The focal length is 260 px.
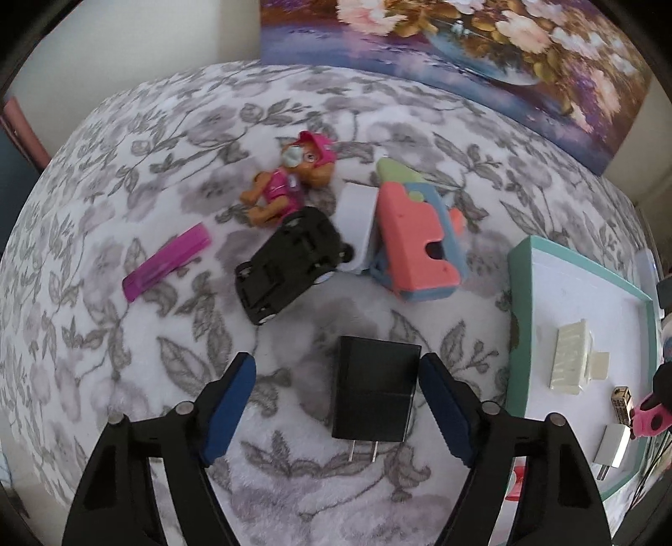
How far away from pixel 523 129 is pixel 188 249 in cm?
42.8

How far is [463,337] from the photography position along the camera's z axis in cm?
15.1

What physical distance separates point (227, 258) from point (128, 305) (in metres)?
0.09

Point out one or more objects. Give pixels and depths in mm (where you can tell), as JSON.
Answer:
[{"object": "white ring", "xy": [356, 218]}, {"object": "teal-rimmed tray", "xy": [521, 335], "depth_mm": 132}, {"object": "black toy car", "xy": [289, 264], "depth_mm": 122}, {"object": "black plug adapter", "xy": [374, 395], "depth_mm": 116}, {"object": "grey floral blanket", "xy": [126, 139]}, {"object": "magenta bar", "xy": [168, 263], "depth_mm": 154}]

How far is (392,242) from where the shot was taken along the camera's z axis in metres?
0.13

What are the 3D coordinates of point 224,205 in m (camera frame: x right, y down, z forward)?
(-0.085, -0.064, 0.178)

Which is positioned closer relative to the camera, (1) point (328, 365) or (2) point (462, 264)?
(2) point (462, 264)

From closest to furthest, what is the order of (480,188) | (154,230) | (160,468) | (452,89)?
(160,468) < (154,230) < (480,188) < (452,89)

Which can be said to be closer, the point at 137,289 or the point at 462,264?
the point at 462,264

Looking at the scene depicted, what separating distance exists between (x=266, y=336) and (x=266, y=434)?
0.06m

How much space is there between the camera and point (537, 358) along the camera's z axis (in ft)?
0.47

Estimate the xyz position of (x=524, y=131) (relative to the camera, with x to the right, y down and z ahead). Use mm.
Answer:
(269, -222, 239)

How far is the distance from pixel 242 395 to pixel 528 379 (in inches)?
5.97

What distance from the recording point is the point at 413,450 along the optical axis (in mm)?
128

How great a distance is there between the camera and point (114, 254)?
0.534 feet

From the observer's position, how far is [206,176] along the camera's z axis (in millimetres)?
187

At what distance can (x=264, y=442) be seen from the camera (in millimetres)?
128

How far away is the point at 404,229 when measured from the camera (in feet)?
0.42
